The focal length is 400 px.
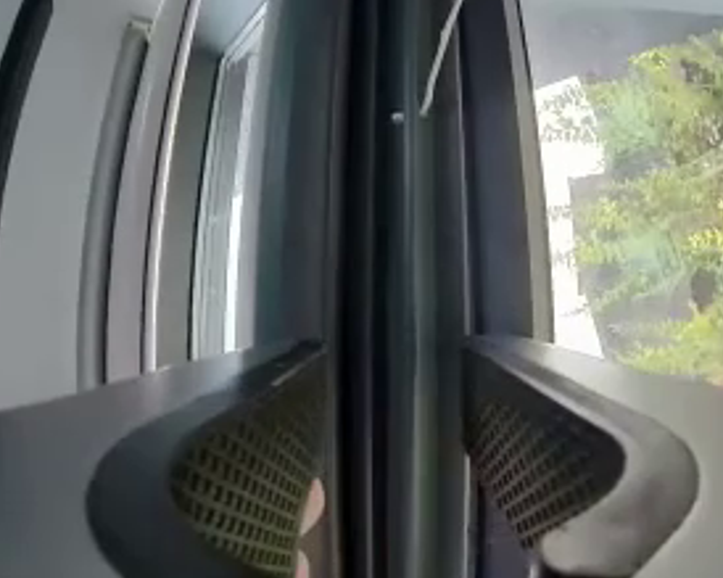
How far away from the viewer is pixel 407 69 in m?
0.12

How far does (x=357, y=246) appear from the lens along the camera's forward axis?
13.7cm

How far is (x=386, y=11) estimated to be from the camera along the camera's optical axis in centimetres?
12.1

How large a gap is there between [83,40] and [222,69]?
0.960 feet

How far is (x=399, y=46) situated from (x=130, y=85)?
0.75 metres

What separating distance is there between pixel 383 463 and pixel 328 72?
14.0 cm

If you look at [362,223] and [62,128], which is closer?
[362,223]

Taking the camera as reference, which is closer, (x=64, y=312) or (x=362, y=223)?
(x=362, y=223)

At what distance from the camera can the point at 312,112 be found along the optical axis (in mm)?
130

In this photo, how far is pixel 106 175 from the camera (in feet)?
2.16

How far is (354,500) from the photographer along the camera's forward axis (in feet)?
0.51

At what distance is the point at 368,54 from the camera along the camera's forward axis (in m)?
0.13

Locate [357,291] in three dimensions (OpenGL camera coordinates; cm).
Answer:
(-0.1, -0.1, -13.9)

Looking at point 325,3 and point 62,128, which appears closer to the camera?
point 325,3

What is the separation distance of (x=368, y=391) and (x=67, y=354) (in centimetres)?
75.5

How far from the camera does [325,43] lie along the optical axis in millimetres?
125

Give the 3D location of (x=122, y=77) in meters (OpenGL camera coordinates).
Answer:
(-0.473, 0.364, -0.642)
